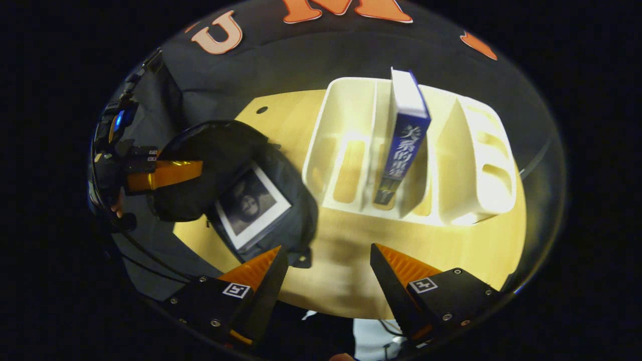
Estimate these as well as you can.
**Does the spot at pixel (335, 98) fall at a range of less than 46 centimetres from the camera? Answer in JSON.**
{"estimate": true}

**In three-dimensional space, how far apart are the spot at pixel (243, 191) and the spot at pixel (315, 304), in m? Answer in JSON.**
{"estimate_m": 0.322}

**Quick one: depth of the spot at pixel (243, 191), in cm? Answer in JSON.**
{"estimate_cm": 34.8}

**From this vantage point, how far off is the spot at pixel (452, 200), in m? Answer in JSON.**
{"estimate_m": 0.204}

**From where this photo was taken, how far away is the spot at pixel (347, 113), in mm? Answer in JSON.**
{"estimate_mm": 329}

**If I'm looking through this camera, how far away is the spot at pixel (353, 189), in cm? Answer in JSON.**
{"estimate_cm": 32.3}

